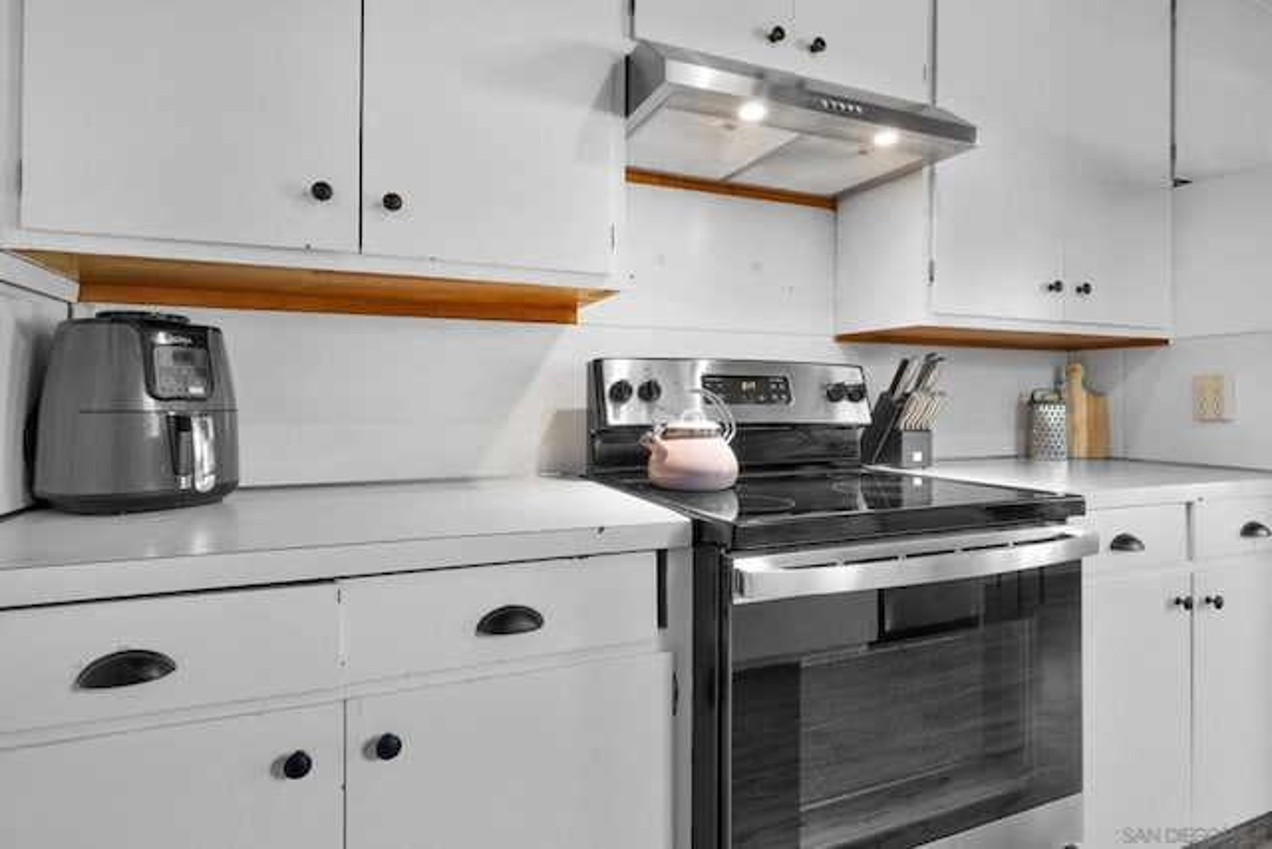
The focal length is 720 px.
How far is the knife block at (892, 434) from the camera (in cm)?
193.7
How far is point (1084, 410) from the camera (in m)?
2.35
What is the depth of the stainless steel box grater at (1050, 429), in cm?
224.6
